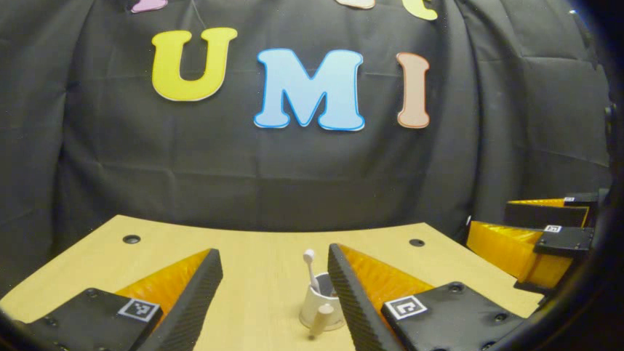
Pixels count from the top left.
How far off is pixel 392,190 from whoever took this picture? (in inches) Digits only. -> 31.3
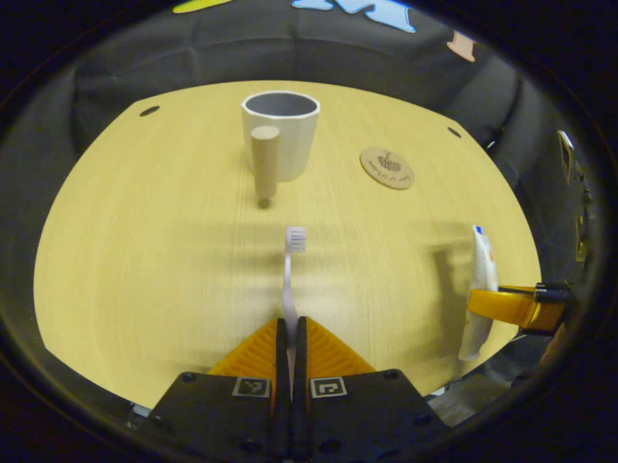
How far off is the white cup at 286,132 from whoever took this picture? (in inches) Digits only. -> 6.7
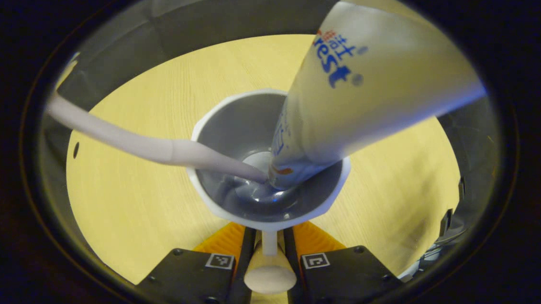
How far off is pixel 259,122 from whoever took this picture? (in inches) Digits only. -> 4.2
